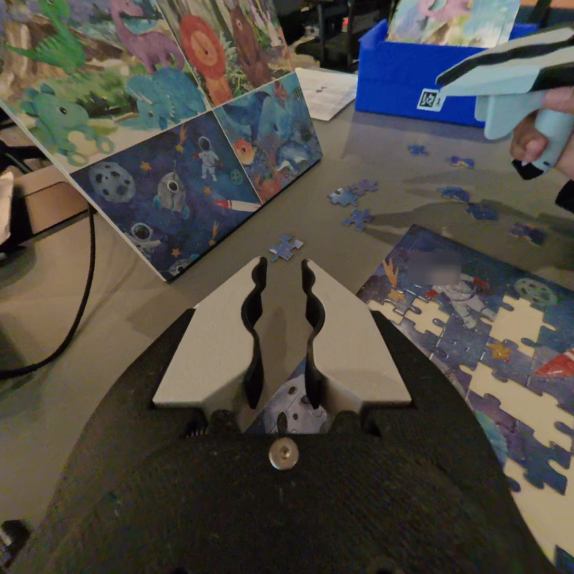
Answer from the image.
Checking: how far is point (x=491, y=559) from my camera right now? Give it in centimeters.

4 cm

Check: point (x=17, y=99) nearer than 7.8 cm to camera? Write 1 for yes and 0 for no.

0

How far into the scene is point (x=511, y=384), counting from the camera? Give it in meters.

0.18 m

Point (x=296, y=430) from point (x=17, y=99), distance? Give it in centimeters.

29 cm

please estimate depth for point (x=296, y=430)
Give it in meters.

0.17 m

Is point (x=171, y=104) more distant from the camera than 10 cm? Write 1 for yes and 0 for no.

1

